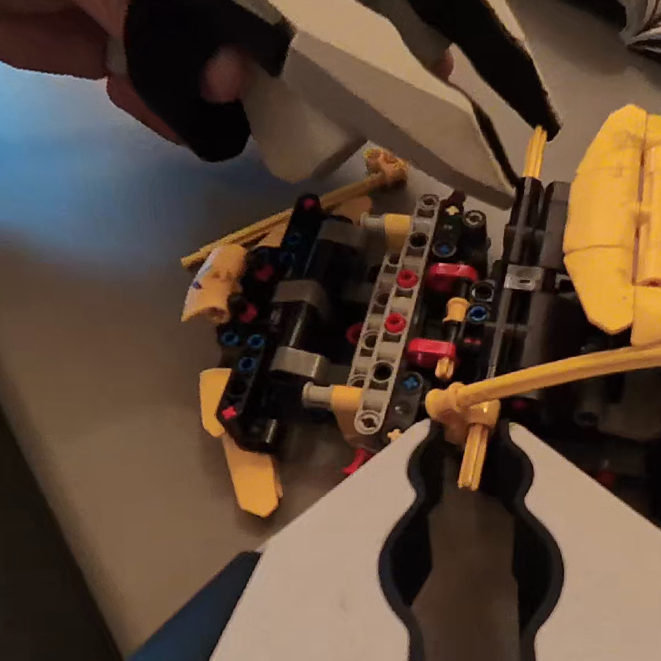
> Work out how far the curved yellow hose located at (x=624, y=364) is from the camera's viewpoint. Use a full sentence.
The curved yellow hose located at (x=624, y=364) sits 12.0 centimeters from the camera.
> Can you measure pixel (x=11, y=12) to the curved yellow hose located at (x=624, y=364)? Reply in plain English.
Straight-line distance, pixel (x=11, y=12) to the curved yellow hose located at (x=624, y=364): 21.4 centimeters.
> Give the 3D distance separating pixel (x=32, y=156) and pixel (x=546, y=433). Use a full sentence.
The estimated distance from pixel (x=546, y=433) to pixel (x=32, y=156) is 24.5 centimeters.
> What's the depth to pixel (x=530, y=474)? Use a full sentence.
The distance from the camera to pixel (x=530, y=474) comes out to 10.6 centimeters.
